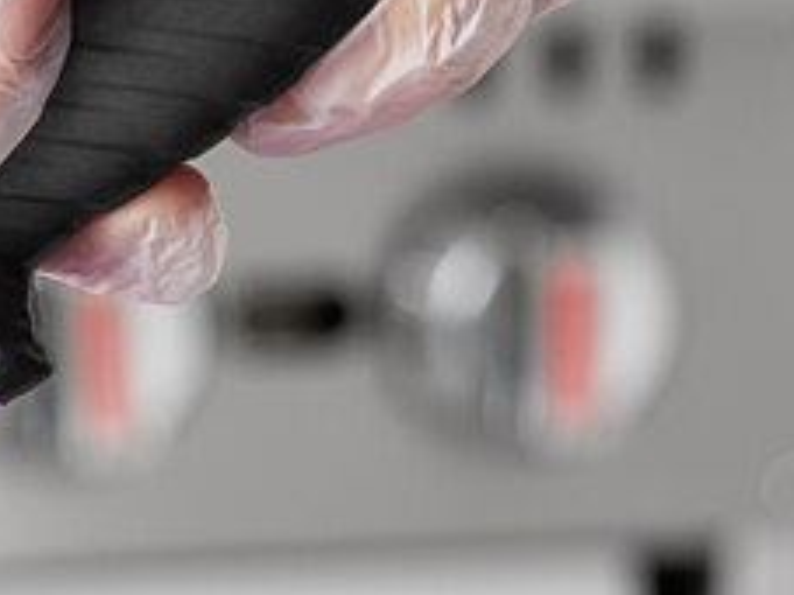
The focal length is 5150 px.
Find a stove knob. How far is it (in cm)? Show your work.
Location: (529, 316)
Endpoints: (386, 271), (673, 362)
Size in pixels = sqrt((673 - 386)^2 + (362 - 271)^2) = 301 px
Real size: about 6.0 cm
Depth = focal length * real size / size in pixels = 5150 * 6.0 / 301 = 102.7 cm
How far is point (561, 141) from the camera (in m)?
1.029
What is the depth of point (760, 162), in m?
1.042
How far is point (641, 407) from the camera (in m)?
1.046
